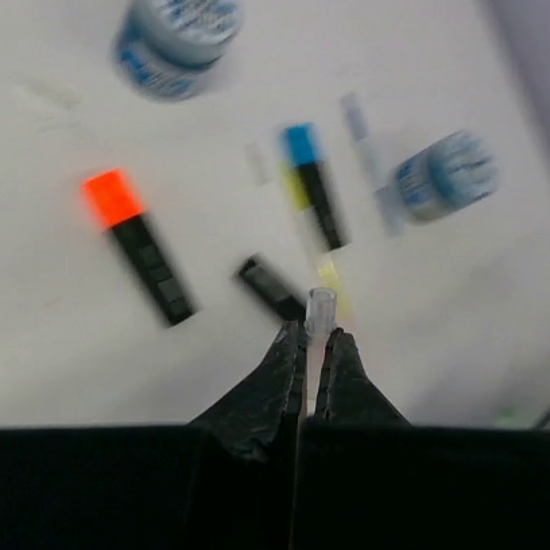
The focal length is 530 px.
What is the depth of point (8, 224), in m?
0.309
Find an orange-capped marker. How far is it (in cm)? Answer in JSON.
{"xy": [115, 202], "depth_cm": 33.9}
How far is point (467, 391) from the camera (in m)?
0.511
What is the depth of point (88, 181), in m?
0.340
